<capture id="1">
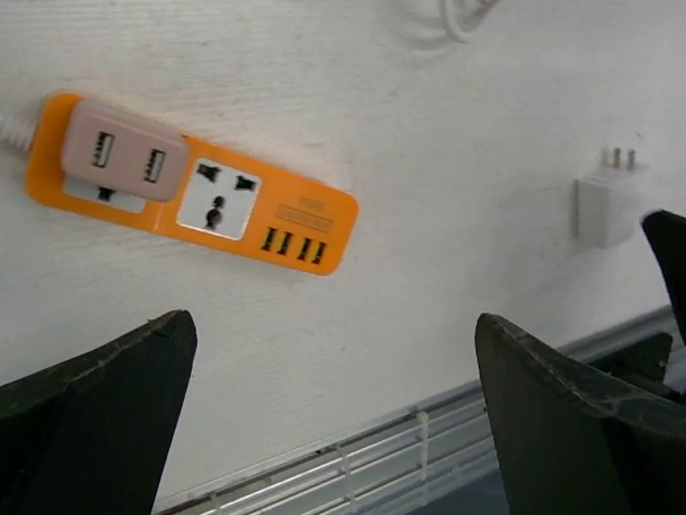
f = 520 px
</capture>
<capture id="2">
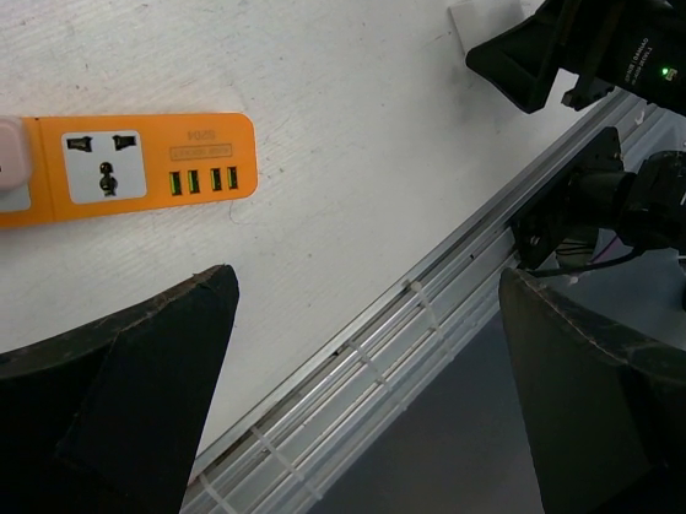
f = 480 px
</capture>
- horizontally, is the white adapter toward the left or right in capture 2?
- Right
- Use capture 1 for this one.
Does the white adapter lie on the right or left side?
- Right
